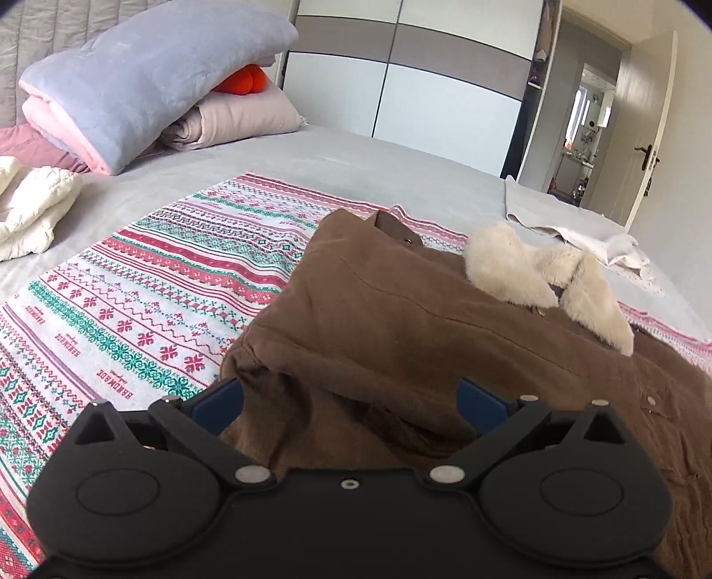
3D dist the point at x=331, y=255 to the point at x=222, y=245 - 14cm
3D dist the point at x=183, y=281 to the point at x=565, y=171 - 475cm
3D dist the point at x=348, y=336 to the point at x=429, y=319 - 7cm
the point at x=565, y=171 depth value - 347cm
the point at x=183, y=281 depth (from camera) - 29cm
